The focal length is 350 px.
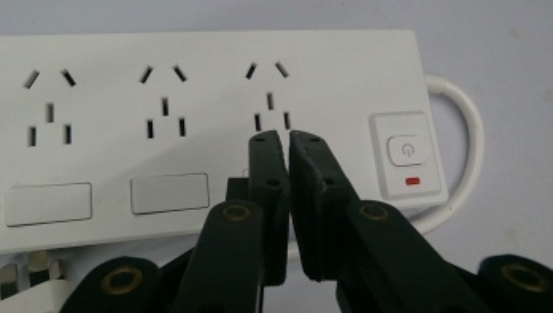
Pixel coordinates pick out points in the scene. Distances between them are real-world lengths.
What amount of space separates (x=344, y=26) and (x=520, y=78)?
0.346 ft

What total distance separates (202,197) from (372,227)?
78mm

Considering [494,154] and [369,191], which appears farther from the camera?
[494,154]

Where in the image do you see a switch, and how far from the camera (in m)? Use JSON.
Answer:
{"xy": [404, 153], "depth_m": 0.149}

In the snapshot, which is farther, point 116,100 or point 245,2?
point 245,2

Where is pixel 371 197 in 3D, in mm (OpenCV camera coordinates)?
(39, 17, 145)

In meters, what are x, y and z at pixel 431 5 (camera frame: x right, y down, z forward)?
(0.087, -0.085, 0.196)

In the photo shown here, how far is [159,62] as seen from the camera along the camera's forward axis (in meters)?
0.14

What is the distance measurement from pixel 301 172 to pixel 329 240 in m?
0.02

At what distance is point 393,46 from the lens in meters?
0.16

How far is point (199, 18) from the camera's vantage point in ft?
0.56

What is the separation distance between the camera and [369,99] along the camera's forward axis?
0.503 ft

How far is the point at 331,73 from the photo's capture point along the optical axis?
15.2cm

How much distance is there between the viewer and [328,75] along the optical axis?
15.2cm

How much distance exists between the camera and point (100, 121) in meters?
0.13

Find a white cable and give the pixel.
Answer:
(471, 131)

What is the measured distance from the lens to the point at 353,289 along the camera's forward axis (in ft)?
0.24

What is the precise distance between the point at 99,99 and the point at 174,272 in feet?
0.31

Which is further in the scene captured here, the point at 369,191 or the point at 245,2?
the point at 245,2
